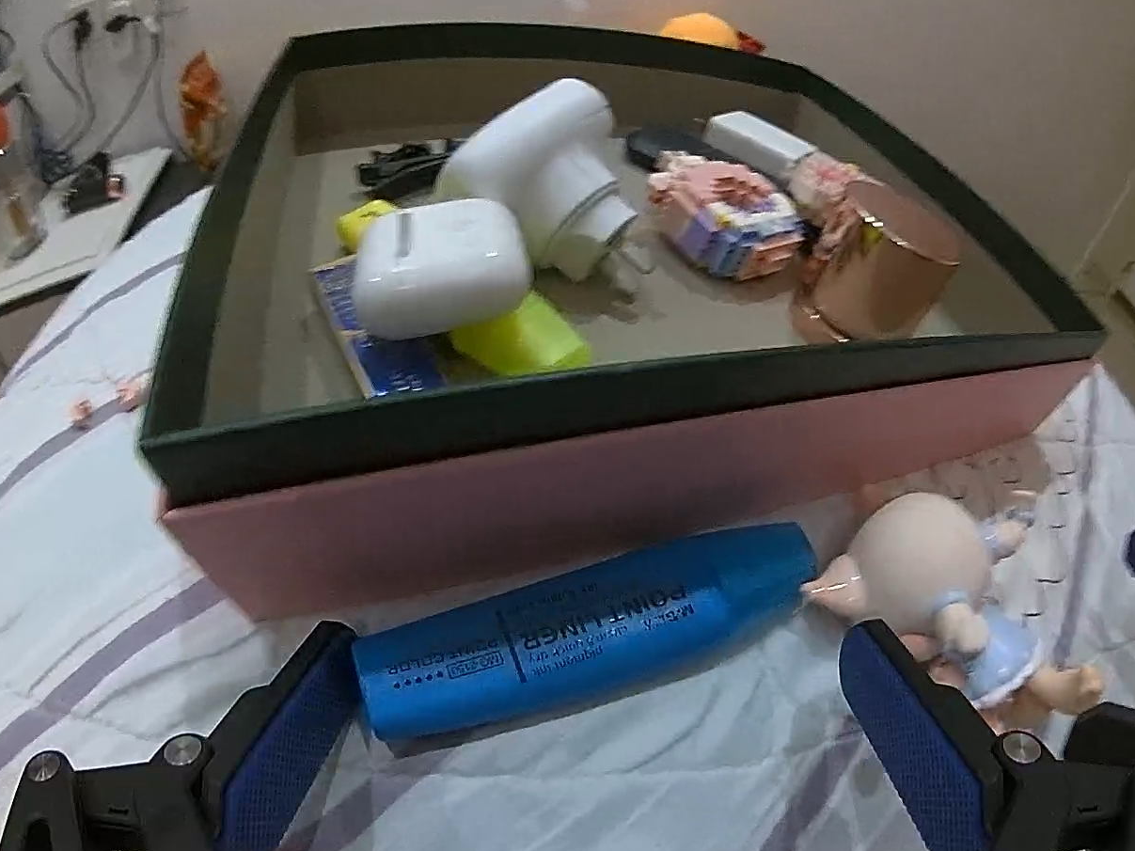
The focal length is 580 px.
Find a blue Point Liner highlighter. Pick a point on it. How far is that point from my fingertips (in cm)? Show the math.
Where the fingertips would meet: pixel (597, 610), depth ≈ 13.1 cm
Blue Point Liner highlighter: pixel (604, 627), depth ≈ 10.8 cm
Ahead = object depth - fingertip depth = 10.8 - 13.1 = -2.3 cm
Right of the fingertips ≈ 0.1 cm
Down from the fingertips ≈ -0.2 cm
Distance = √(ahead² + right² + down²) = √((-2.3)² + 0.1² + (-0.2)²) = 2.3 cm
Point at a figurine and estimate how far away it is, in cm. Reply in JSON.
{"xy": [918, 568], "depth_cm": 11.4}
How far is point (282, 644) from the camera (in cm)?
10.4
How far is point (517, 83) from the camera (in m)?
0.236
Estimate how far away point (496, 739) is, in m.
0.104
